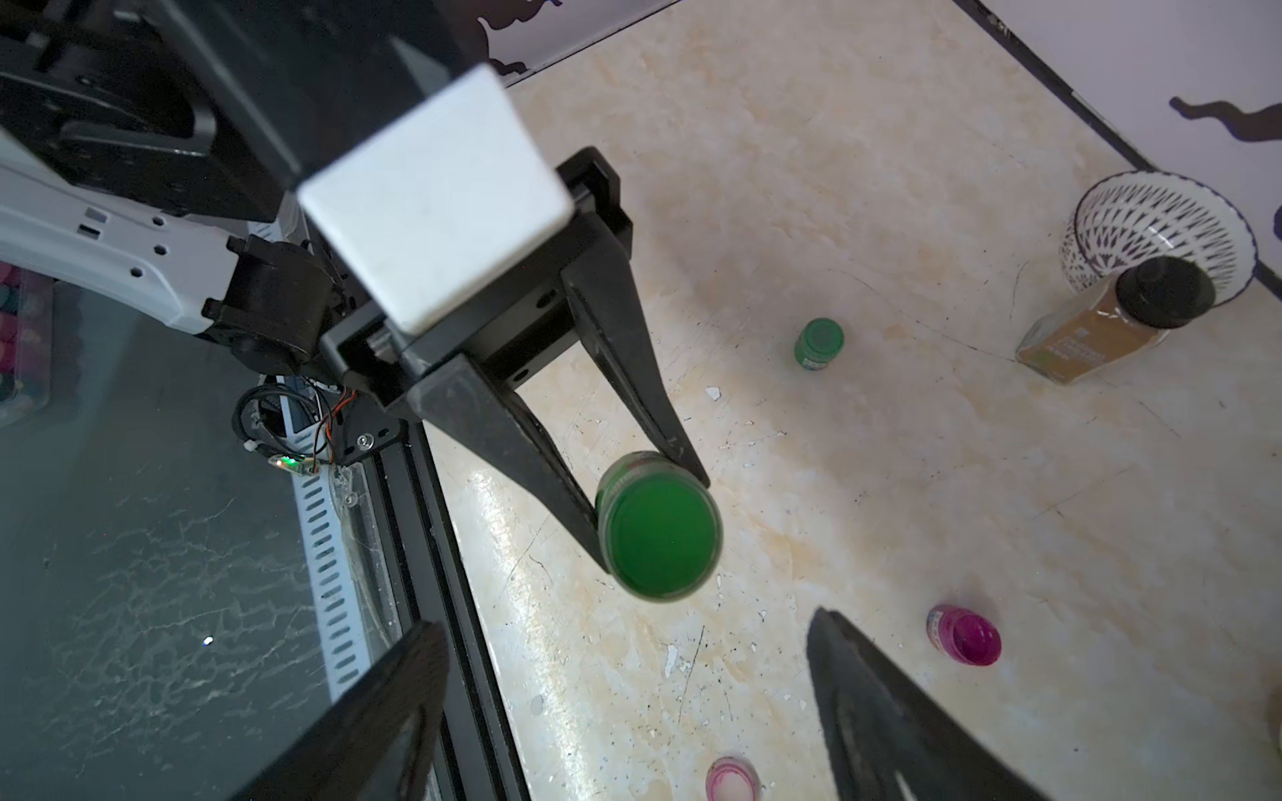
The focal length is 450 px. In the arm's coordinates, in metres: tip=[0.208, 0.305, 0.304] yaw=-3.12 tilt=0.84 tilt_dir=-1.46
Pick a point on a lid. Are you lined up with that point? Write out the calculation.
Lid: at (658, 537)
Going straight down, the gripper lands at: (664, 590)
Error right in the image ≈ 0.005 m
Error up in the image ≈ 0.021 m
Image right, in the arm's axes = (cos(yaw), sin(yaw)) = (cos(-3.12), sin(-3.12)) = (-1.000, -0.022)
Image up, in the arm's axes = (-sin(yaw), cos(yaw)) = (0.022, -1.000)
Move = error right · image right + error up · image up = 0.005 · (-1.000, -0.022) + 0.021 · (0.022, -1.000) = (-0.005, -0.021) m
Goal = tip + move = (0.208, 0.305) + (-0.005, -0.021) = (0.203, 0.284) m
Length of the move = √((-0.005)² + (-0.021)²) = 0.022 m
Lined up (within 0.02 m)? 0.022 ≥ 0.02, so no
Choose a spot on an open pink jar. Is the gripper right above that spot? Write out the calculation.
Open pink jar: at (964, 635)
Going straight down, the gripper lands at: (664, 590)
Error right in the image ≈ 0.208 m
Error up in the image ≈ -0.024 m
Image right, in the arm's axes = (cos(yaw), sin(yaw)) = (cos(-3.12), sin(-3.12)) = (-1.000, -0.022)
Image up, in the arm's axes = (-sin(yaw), cos(yaw)) = (0.022, -1.000)
Move = error right · image right + error up · image up = 0.208 · (-1.000, -0.022) + (-0.024) · (0.022, -1.000) = (-0.209, 0.019) m
Goal = tip + move = (0.208, 0.305) + (-0.209, 0.019) = (-0.001, 0.324) m
Length of the move = √((-0.209)² + 0.019²) = 0.210 m
Lined up (within 0.02 m)? 0.210 ≥ 0.02, so no
